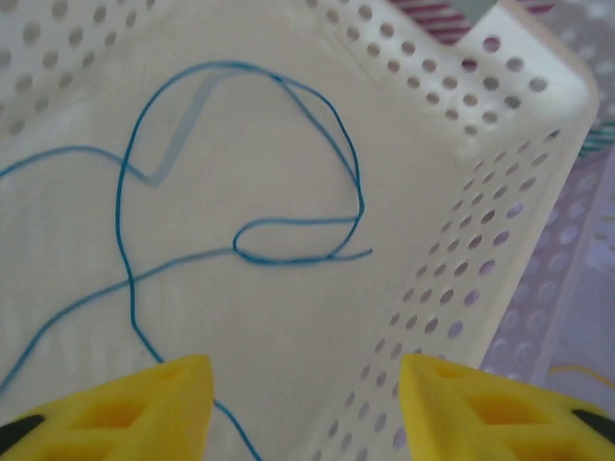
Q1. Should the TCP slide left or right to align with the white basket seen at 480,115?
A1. right

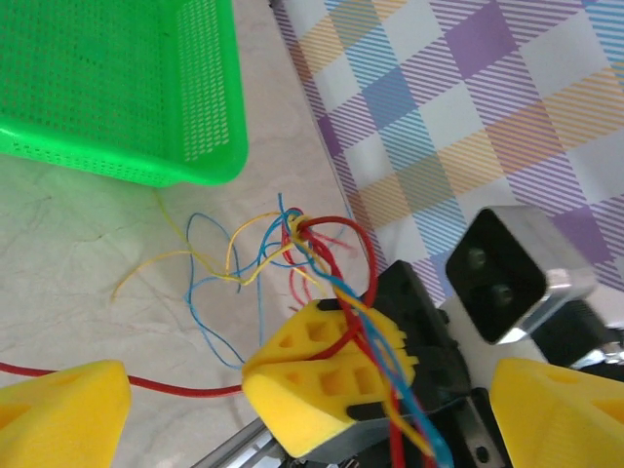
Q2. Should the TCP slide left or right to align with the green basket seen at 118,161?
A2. left

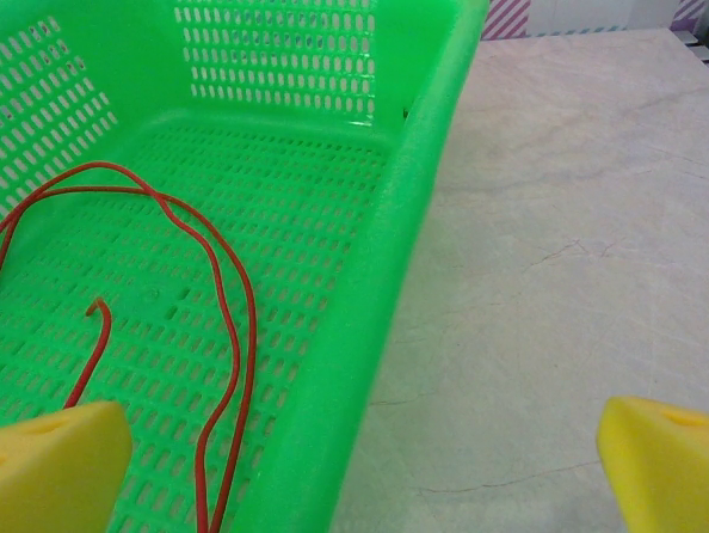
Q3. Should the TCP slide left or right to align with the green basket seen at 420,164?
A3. right

